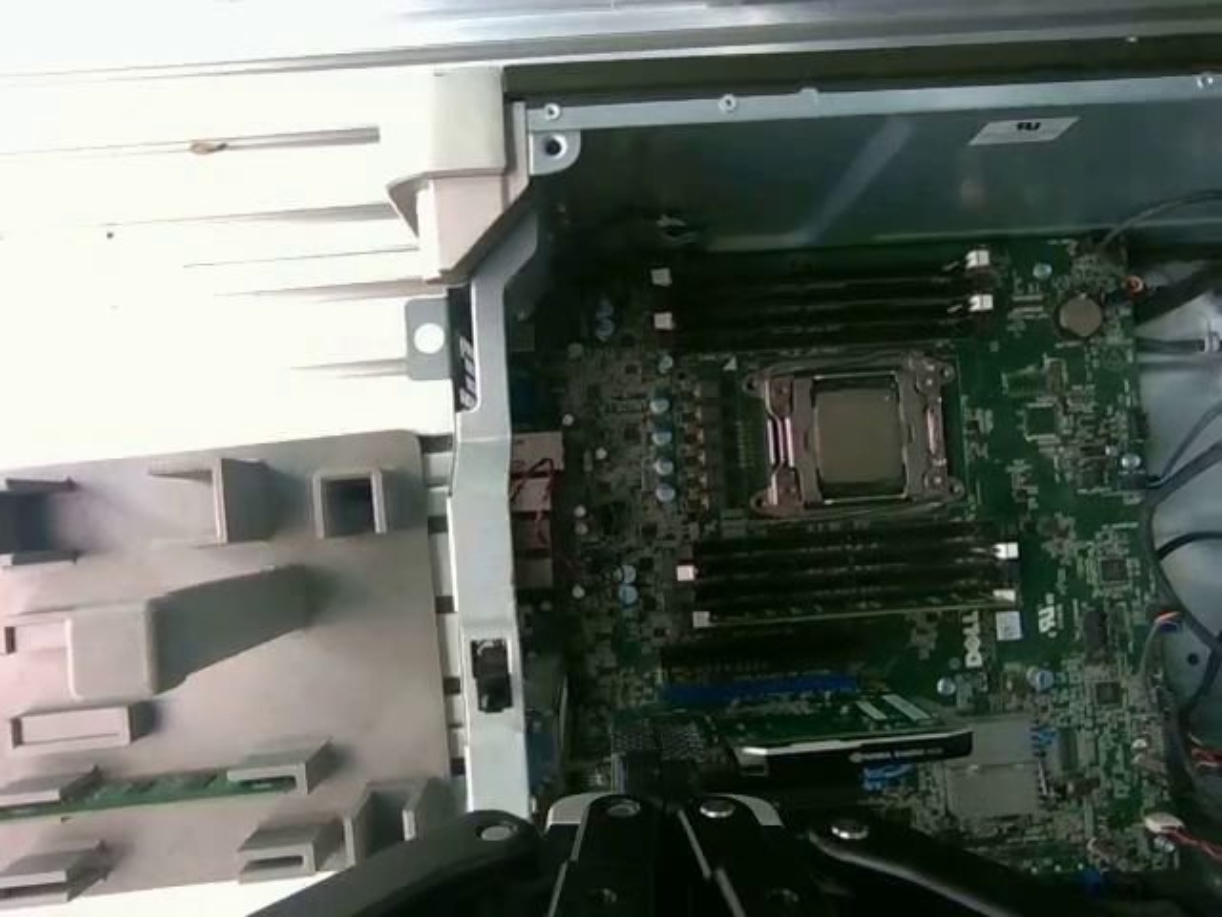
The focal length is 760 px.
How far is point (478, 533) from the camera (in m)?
0.205
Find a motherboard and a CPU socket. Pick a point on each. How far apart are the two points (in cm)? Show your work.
Motherboard: pixel (1070, 497), depth ≈ 36.2 cm
CPU socket: pixel (850, 436), depth ≈ 35.4 cm
Difference in the image plane ≈ 11.3 cm
Depth difference = 36.2 - 35.4 = 0.8 cm
Distance = √(difference in the image plane² + depth difference²) = √(11.3² + 0.8²) = 11.3 cm
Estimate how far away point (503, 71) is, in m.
0.209
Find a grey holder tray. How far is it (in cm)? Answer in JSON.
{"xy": [365, 633], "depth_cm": 36.4}
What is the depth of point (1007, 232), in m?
0.359
